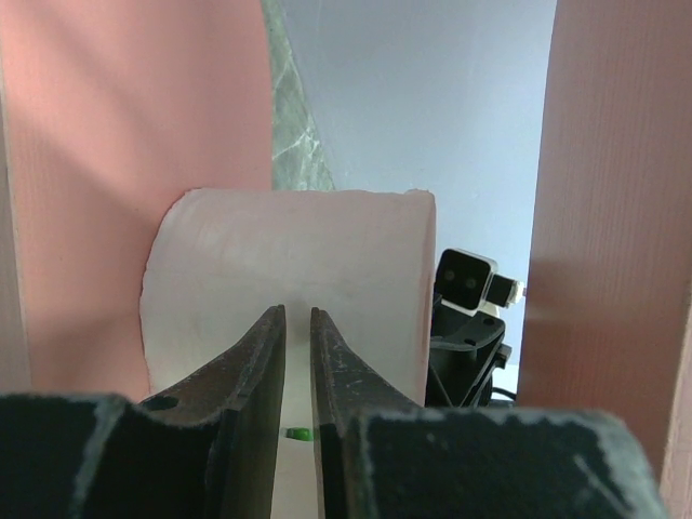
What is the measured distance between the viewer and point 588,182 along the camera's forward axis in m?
0.136

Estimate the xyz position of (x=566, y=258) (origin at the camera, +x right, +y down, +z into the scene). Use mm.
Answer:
(70, 0, 154)

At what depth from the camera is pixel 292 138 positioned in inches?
15.95

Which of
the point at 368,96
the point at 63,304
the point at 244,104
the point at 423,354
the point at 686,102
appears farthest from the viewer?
the point at 368,96

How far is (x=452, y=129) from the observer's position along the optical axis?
1.461 feet

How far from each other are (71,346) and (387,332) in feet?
0.326

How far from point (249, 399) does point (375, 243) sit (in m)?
0.094

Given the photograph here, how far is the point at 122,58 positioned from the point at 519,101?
341 mm

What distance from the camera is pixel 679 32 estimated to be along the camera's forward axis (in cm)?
9.1

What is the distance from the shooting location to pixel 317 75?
41.2 centimetres

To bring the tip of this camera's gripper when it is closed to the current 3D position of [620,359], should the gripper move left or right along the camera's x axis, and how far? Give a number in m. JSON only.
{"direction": "right", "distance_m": 0.077}

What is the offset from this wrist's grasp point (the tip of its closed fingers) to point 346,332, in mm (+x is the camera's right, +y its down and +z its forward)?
(16, 6, 5)

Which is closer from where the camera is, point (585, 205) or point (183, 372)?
point (585, 205)

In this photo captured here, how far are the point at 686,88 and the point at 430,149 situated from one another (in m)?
0.395

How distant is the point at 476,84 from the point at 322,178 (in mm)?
180

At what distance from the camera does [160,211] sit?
7.04 inches

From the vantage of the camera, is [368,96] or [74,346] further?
[368,96]

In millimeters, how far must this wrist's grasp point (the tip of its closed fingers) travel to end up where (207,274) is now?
41

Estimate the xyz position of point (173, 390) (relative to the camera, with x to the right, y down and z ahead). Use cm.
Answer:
(-3.0, 2.3, 7.9)

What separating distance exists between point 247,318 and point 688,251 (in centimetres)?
12.3

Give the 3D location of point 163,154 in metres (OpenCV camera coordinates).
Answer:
(-0.072, -0.041, 0.179)

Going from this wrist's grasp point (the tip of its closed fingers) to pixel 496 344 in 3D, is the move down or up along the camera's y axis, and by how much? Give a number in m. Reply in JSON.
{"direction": "down", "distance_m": 0.041}

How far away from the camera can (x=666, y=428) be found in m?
0.086

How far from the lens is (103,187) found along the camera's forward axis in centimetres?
14.8

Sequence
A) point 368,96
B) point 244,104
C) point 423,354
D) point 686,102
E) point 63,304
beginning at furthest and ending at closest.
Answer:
point 368,96, point 244,104, point 423,354, point 63,304, point 686,102

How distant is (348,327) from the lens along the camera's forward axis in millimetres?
154

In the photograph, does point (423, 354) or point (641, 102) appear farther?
point (423, 354)
